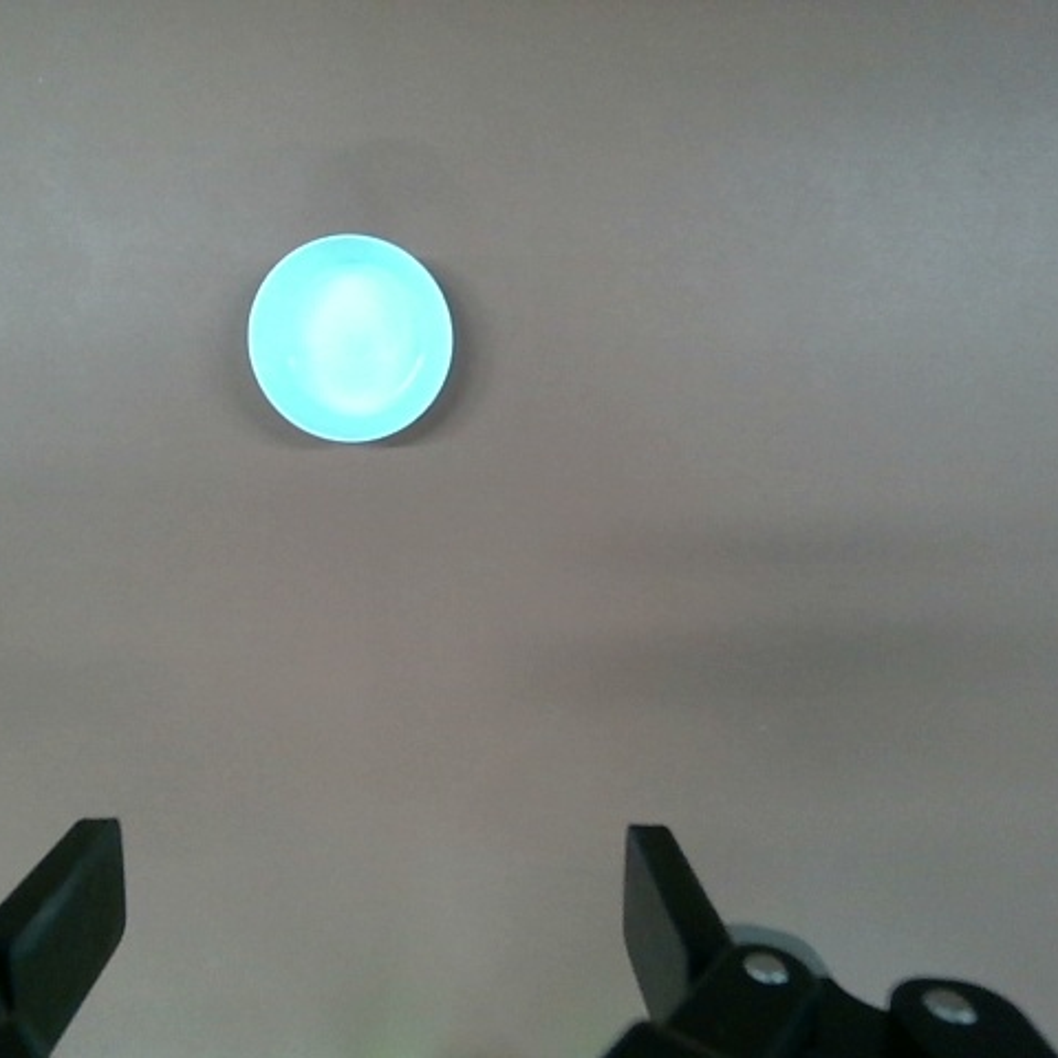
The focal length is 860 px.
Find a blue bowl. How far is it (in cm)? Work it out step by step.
Location: (349, 320)
Edge pixels: (350, 234), (350, 441)
Apparent size = 441 - 234 = 207 px
True size ≈ 12.3 cm
Depth = focal length × true size / apparent size = 860 × 12.3 / 207 = 51.1 cm
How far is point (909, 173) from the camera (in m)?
0.523
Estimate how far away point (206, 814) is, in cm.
60.9
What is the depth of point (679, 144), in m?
0.520
